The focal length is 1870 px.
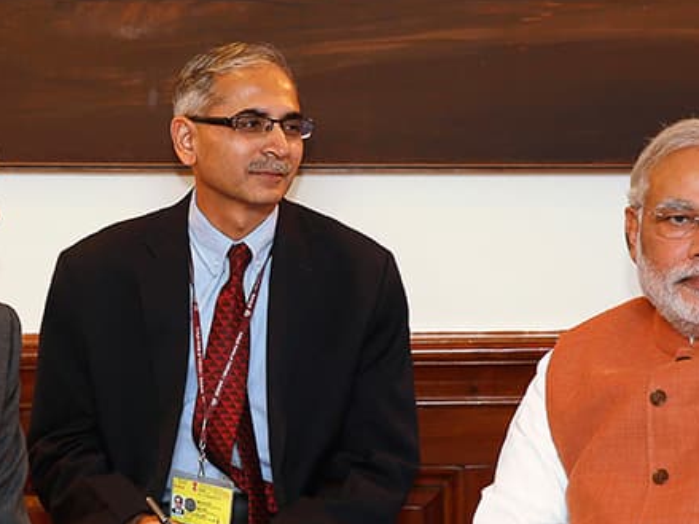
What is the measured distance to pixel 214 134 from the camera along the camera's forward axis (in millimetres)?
4115

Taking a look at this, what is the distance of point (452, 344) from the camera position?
4590 mm

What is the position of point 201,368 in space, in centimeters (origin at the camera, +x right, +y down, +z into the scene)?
(-32, 23, 406)

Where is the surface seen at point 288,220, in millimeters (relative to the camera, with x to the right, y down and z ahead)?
(-136, -93, 4199)

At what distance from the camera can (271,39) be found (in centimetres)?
451

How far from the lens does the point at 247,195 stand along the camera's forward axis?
4.10 metres

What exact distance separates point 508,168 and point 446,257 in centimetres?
27

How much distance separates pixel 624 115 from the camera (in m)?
4.63

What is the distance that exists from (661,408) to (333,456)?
984 millimetres

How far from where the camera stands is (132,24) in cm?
447

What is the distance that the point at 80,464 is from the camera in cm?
400

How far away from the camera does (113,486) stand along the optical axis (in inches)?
154

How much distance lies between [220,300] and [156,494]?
1.51 feet

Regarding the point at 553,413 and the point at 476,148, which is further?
the point at 476,148

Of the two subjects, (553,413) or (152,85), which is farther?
(152,85)

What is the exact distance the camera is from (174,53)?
177 inches

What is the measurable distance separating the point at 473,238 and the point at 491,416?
446 mm

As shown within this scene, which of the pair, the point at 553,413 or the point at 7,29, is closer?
the point at 553,413

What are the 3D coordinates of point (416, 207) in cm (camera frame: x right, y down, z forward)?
(17, -13, 465)

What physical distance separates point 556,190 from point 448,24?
1.63 feet

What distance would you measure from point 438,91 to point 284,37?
40cm
